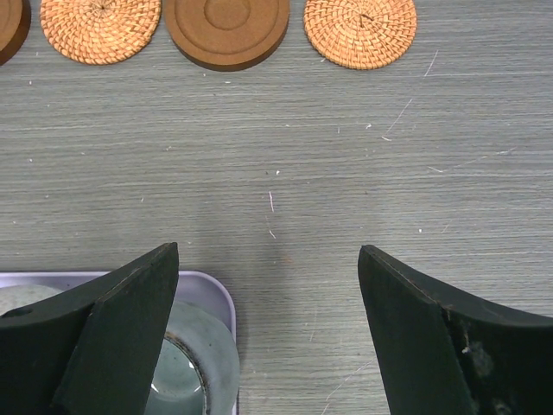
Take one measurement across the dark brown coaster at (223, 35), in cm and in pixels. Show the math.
Actual size ≈ 9.7 cm
Opposite edges: (171, 35), (284, 35)
Apparent size = 284 - 171 = 113 px
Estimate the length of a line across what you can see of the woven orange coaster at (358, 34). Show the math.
Actual size ≈ 9.3 cm
Opposite edges: (307, 34), (414, 34)
Apparent size = 414 - 307 = 107 px
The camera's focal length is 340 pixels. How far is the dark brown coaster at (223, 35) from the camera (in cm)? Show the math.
Depth = focal length · actual size / apparent size = 340 · 9.7 / 113 = 29.2 cm
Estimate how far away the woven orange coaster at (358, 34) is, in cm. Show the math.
Depth = focal length · actual size / apparent size = 340 · 9.3 / 107 = 29.6 cm
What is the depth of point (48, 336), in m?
0.06
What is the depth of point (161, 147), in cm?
28.4
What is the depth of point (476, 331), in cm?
6.4
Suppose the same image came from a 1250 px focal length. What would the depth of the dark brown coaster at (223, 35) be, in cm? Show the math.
Depth = focal length · actual size / apparent size = 1250 · 9.7 / 113 = 107.3 cm
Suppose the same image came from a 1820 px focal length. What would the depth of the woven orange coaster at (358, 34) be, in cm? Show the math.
Depth = focal length · actual size / apparent size = 1820 · 9.3 / 107 = 158.2 cm
